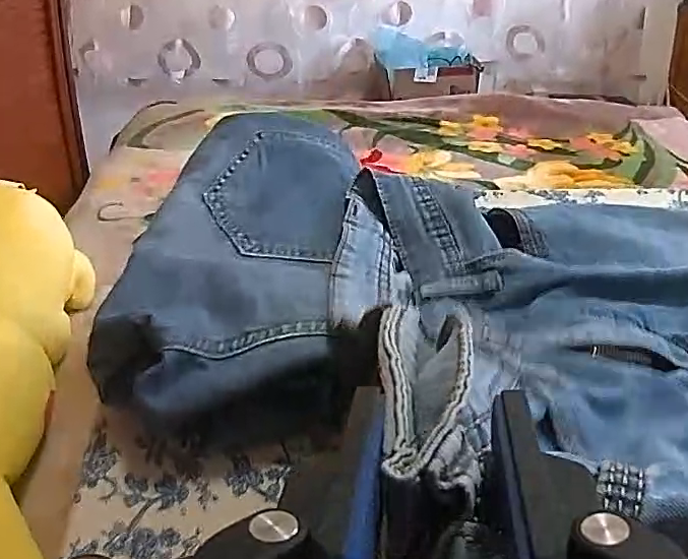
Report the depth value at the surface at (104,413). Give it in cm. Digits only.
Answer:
35.3
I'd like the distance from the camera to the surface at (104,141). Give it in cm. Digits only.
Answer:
233.5
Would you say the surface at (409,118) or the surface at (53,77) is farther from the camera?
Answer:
surface at (409,118)
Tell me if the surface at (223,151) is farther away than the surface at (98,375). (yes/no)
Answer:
Yes
